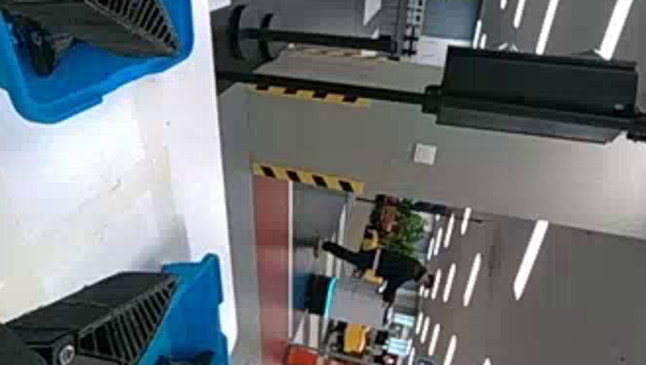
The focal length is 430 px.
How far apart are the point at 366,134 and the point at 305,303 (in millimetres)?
3679

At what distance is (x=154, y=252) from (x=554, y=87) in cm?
157.2

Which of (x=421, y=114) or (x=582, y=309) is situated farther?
(x=582, y=309)

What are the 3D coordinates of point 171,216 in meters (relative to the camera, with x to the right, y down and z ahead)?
(-0.234, 0.053, 0.663)

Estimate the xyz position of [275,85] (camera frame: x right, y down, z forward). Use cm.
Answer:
(-20.2, -42.0, 181.9)

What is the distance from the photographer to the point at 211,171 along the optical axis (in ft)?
2.507

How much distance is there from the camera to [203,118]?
27.57 inches

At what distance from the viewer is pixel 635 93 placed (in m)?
1.556

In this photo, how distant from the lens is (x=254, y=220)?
328.0cm

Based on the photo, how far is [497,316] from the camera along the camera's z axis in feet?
20.437

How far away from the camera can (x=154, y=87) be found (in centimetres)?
56.0

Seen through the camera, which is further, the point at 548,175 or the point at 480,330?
the point at 480,330

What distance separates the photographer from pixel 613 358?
9.822 feet

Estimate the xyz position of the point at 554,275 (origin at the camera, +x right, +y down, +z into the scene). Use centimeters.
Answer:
(236.7, 95.3, 432.6)

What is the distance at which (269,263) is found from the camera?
3.928 metres

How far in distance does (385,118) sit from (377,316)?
3.962 m

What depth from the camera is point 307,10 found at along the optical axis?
11.941 feet

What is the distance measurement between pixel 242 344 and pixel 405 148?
2.181 m

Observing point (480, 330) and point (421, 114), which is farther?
point (480, 330)

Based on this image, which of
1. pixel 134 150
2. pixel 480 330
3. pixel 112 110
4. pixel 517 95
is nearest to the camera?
pixel 112 110

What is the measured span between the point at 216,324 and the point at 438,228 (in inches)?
422.50

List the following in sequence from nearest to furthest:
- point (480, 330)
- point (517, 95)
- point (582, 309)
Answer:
1. point (517, 95)
2. point (582, 309)
3. point (480, 330)

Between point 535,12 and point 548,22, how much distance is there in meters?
1.113
